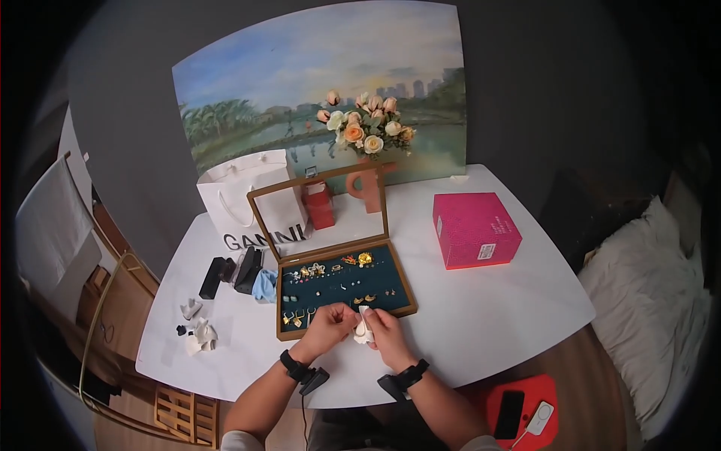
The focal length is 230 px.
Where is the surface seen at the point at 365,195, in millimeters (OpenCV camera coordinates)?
(-14, -147, 828)

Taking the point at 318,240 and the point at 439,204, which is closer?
the point at 439,204

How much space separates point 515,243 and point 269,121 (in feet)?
3.083

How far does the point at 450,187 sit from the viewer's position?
0.913 metres

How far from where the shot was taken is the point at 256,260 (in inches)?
27.65

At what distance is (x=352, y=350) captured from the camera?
49.8cm

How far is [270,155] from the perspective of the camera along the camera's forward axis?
67.7 cm

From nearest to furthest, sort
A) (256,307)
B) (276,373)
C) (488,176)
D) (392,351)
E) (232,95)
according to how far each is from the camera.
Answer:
(276,373), (392,351), (256,307), (232,95), (488,176)

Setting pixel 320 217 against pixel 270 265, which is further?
pixel 320 217

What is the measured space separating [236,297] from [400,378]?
1.750 feet

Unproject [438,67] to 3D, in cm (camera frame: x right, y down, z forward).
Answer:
(27.7, -67.2, 70.1)

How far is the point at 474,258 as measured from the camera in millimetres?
593

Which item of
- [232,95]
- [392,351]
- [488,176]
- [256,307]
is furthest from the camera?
[488,176]

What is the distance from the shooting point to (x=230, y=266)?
68.6cm

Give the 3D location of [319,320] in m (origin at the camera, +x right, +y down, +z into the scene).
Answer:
(-0.097, 0.164, 0.421)

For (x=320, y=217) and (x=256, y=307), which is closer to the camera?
(x=256, y=307)

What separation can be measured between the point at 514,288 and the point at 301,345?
1.902 feet

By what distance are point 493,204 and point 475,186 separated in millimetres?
261

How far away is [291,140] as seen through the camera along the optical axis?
0.816 meters

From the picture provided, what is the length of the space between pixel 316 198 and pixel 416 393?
2.203ft

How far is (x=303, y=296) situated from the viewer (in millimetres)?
593

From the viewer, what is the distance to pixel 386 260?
0.665m

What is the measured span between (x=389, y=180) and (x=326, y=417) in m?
0.941
